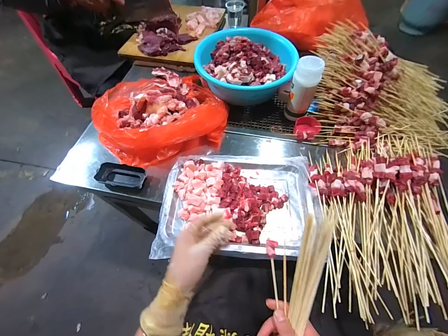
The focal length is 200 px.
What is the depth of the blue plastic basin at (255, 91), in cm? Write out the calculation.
Edges: (193, 60), (299, 60)
True size ~ 32.6 cm
Size in pixels = 299 - 193 = 106 px
Depth = focal length * true size / size in pixels = 200 * 32.6 / 106 = 61.5 cm
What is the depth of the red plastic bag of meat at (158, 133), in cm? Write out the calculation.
Edges: (98, 138), (226, 104)
True size ~ 36.6 cm
Size in pixels = sqrt((226 - 98)**2 + (138 - 104)**2) = 132 px
Depth = focal length * true size / size in pixels = 200 * 36.6 / 132 = 55.5 cm
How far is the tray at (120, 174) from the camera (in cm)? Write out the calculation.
Edges: (96, 172), (145, 179)
True size ~ 11.7 cm
Size in pixels = sqrt((145 - 96)**2 + (179 - 172)**2) = 49 px
Depth = focal length * true size / size in pixels = 200 * 11.7 / 49 = 47.8 cm
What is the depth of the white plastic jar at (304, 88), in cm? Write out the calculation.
Edges: (315, 56), (289, 120)
True size ~ 18.0 cm
Size in pixels = sqrt((315 - 289)**2 + (120 - 56)**2) = 69 px
Depth = focal length * true size / size in pixels = 200 * 18.0 / 69 = 52.2 cm
